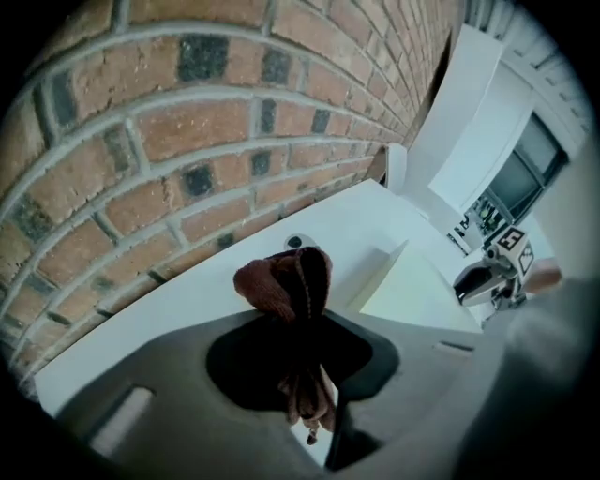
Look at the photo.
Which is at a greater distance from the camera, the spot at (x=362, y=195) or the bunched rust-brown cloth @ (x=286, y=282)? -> the spot at (x=362, y=195)
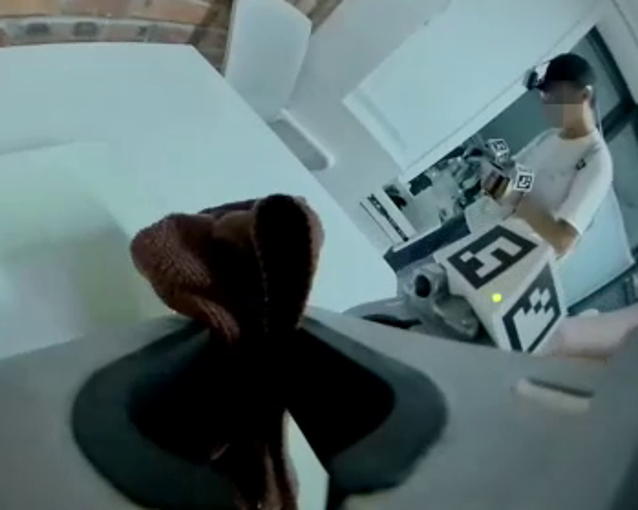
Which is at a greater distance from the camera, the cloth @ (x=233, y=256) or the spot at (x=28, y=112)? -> the spot at (x=28, y=112)
